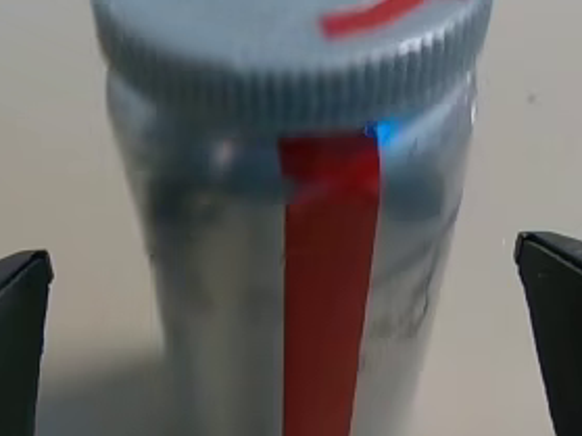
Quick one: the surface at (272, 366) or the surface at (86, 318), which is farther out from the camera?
I think the surface at (86, 318).
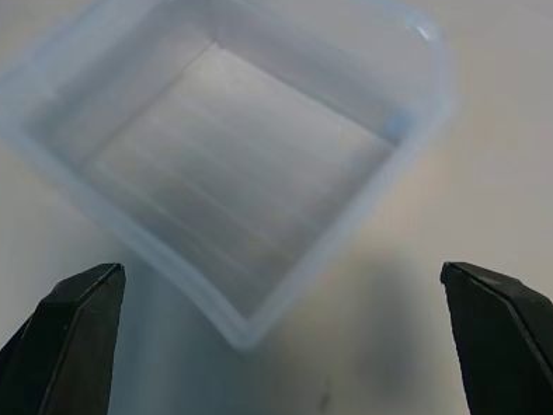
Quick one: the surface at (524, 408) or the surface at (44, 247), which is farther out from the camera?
I think the surface at (44, 247).
